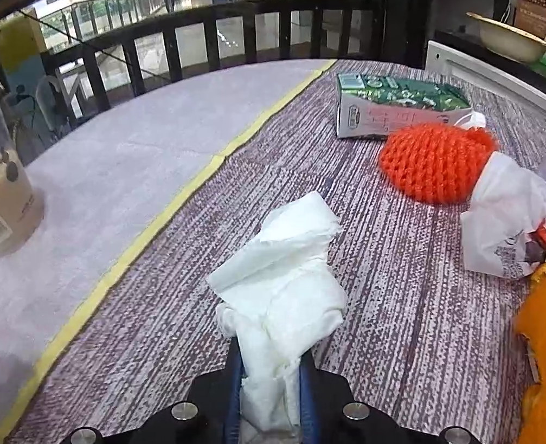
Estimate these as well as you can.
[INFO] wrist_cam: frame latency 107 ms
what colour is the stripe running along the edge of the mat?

yellow

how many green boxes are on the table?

one

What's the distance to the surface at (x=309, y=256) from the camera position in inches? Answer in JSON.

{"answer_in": 5.0}

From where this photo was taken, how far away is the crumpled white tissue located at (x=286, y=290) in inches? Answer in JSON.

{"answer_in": 4.9}

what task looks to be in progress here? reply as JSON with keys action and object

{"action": "gripping or releasing", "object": "crumpled white tissue"}

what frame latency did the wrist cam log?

107 ms

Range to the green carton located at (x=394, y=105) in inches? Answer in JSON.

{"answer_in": 9.7}

